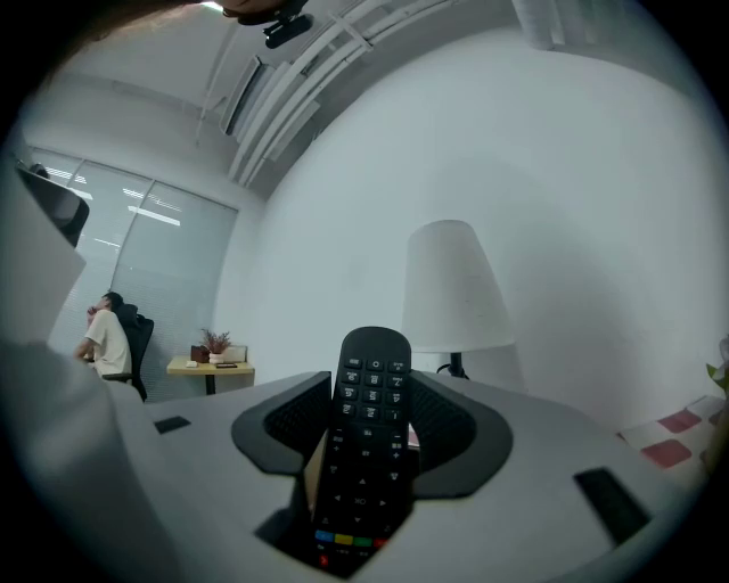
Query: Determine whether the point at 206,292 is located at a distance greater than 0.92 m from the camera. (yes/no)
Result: yes
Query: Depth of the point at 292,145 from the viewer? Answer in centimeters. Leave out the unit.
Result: 155.5
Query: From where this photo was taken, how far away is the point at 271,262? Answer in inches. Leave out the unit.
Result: 45.4
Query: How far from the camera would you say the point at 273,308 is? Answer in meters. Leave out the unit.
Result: 0.953
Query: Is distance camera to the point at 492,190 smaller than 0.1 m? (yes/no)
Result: no
